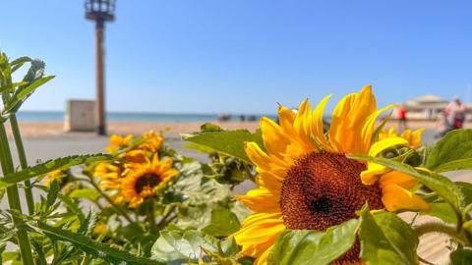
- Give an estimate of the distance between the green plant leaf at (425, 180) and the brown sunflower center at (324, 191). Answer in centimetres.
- 8.8 cm.
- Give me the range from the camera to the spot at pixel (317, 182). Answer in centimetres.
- 70.3 cm.
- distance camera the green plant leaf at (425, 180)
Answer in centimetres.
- 68.8 cm.
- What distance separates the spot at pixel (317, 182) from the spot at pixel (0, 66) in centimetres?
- 30.3 cm.
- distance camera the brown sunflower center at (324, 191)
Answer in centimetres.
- 70.2 cm.
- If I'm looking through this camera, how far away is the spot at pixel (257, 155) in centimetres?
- 70.7 cm.
